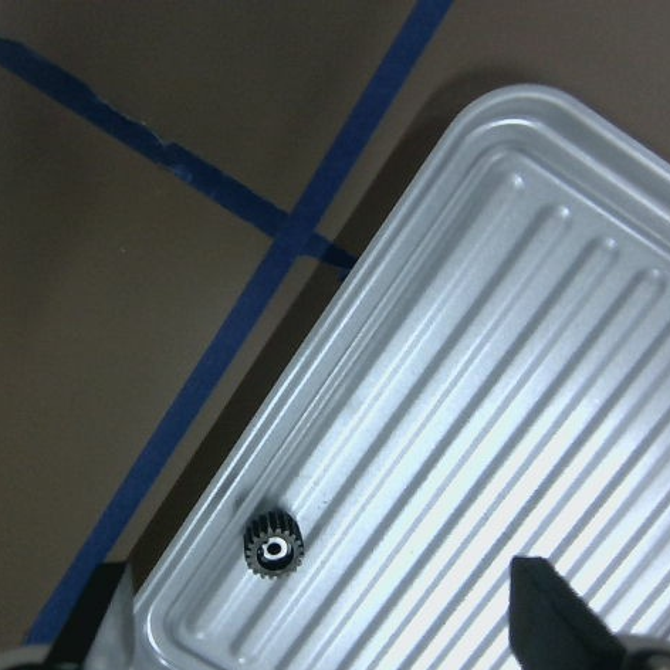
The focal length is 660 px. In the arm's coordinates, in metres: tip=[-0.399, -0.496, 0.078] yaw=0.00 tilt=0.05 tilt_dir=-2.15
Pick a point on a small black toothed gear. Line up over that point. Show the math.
Small black toothed gear: pixel (273, 538)
Where the gripper would land: (308, 469)
Offset right in the picture ~ -0.013 m
Offset up in the picture ~ -0.022 m
Picture right, in the arm's axes = (cos(yaw), sin(yaw)) = (cos(0.00), sin(0.00)) = (1.000, 0.000)
Picture up, in the arm's axes = (-sin(yaw), cos(yaw)) = (0.000, 1.000)
Move = offset right * picture right + offset up * picture up = -0.013 * (1.000, 0.000) + (-0.022) * (0.000, 1.000) = (-0.013, -0.022) m
Goal = tip + move = (-0.399, -0.496) + (-0.013, -0.022) = (-0.412, -0.518) m
Distance to move = sqrt((-0.013)**2 + (-0.022)**2) = 0.026 m
Lined up before moving (within 0.02 m)? 0.026 >= 0.02, so no
